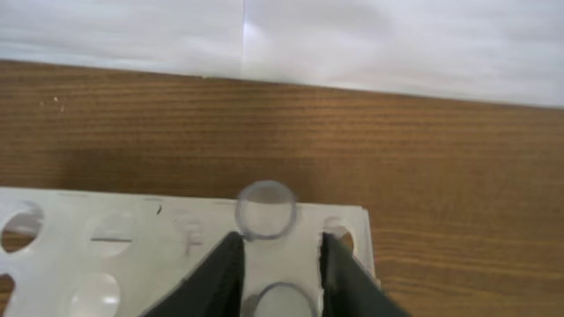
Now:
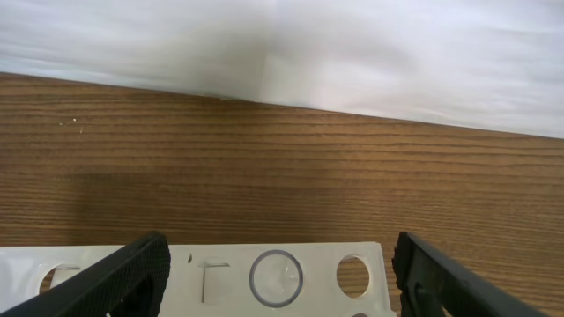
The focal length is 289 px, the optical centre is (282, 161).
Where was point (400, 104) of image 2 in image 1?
[382, 74]
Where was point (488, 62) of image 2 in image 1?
[464, 22]
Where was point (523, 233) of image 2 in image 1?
[516, 198]
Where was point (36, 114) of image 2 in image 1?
[17, 95]
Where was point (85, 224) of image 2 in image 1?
hidden
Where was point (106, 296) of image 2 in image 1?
on the gripper
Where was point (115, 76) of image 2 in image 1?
[96, 56]
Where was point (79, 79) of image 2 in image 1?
[61, 62]
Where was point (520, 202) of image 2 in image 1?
[510, 168]
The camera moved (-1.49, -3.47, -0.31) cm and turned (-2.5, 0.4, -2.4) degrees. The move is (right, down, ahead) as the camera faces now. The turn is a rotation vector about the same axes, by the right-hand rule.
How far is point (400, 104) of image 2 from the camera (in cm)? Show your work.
Match in image 1: (382, 74)
Lens distortion: small
Corrected for the turn = (382, 74) rotated by (2.5, -0.4, 2.4) degrees = (385, 65)
Shift in y = 65 - 104 = -39 px
Pixels from centre = 65 - 161 = -96 px
Depth = (focal length * move down - pixels from centre * move ahead) / shift = (289 * (-3.47) - (-96) * (-0.31)) / (-39) = (-1002.83 - 29.76) / (-39) = -1032.59 / (-39) = 26.5 cm
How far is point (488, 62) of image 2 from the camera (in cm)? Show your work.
Match in image 1: (464, 22)
Lens distortion: small
Corrected for the turn = (464, 22) rotated by (2.5, -0.4, 2.4) degrees = (471, 15)
Shift in y = 15 - 62 = -47 px
Pixels from centre = 15 - 161 = -146 px
Depth = (focal length * move down - pixels from centre * move ahead) / shift = (289 * (-3.47) - (-146) * (-0.31)) / (-47) = (-1002.83 - 45.26) / (-47) = -1048.09 / (-47) = 22.3 cm
